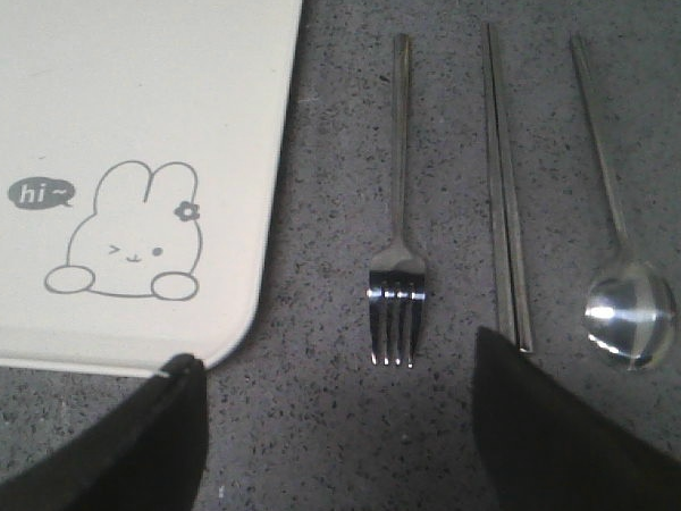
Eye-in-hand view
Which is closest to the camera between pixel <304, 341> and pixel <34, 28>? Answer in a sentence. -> Pixel <304, 341> is the nearer one.
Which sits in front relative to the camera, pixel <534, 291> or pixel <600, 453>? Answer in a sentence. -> Pixel <600, 453> sits closer.
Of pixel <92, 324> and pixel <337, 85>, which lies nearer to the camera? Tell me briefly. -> Closer: pixel <92, 324>
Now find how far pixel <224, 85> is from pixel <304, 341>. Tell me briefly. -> Looks like 14.7 centimeters.
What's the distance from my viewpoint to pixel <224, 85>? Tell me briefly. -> 29.5 centimeters.
